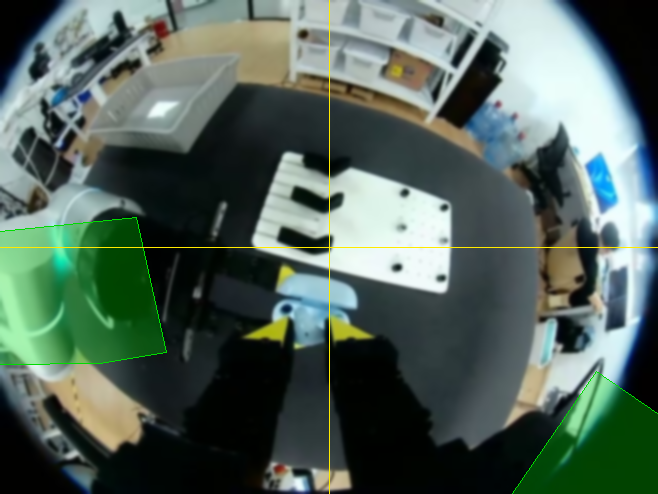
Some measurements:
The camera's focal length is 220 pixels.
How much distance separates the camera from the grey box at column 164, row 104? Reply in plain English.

The distance from the camera to the grey box at column 164, row 104 comes out to 35.1 centimetres.

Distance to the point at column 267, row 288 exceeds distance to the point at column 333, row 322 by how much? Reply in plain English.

The depth gap between the point at column 333, row 322 and the farther point at column 267, row 288 is 3.9 centimetres.

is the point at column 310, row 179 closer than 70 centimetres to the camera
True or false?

true

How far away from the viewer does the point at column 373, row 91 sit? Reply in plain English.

The point at column 373, row 91 sits 138.8 centimetres from the camera.

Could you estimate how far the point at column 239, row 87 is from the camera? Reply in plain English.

Relative to the camera, the point at column 239, row 87 sits at a depth of 37.1 centimetres.

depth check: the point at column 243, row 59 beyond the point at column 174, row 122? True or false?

true

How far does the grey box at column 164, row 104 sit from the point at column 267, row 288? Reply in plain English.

The grey box at column 164, row 104 lies at a distance from the point at column 267, row 288 of about 53.5 centimetres.

